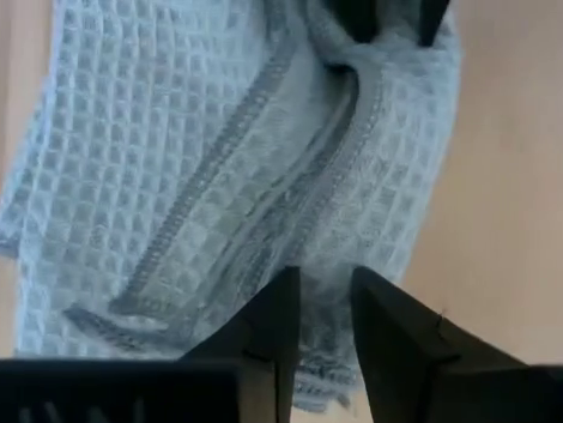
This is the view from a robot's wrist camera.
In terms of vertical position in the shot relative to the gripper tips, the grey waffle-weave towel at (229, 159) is further up.
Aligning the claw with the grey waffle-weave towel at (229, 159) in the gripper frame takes 3.0 cm left and 3.1 cm up.
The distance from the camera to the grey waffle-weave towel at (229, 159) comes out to 12.3 cm.
